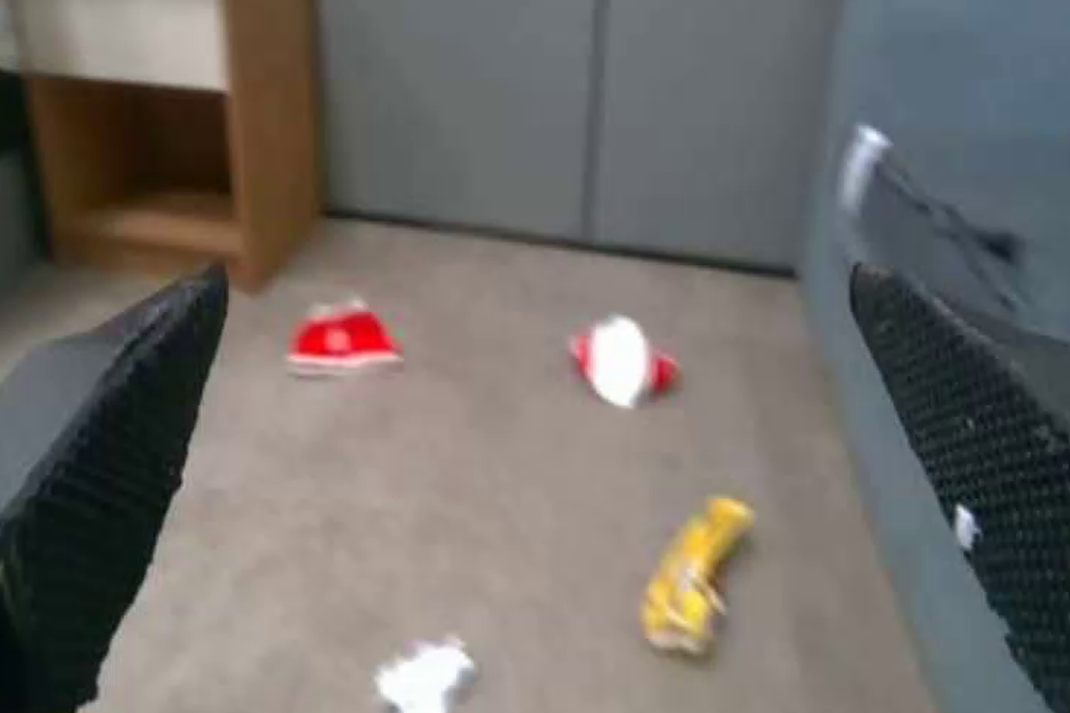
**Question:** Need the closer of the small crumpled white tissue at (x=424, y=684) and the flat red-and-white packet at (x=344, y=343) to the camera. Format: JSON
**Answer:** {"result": "small crumpled white tissue"}

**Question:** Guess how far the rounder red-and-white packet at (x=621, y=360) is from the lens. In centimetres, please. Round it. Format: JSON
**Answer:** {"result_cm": 104}

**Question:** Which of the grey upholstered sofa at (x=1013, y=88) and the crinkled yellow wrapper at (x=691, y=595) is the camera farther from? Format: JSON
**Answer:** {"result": "grey upholstered sofa"}

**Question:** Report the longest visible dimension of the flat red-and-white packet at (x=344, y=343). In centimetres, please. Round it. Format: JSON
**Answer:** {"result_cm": 15}

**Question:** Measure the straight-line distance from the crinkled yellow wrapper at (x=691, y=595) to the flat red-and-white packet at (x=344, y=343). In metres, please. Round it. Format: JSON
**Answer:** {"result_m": 0.57}

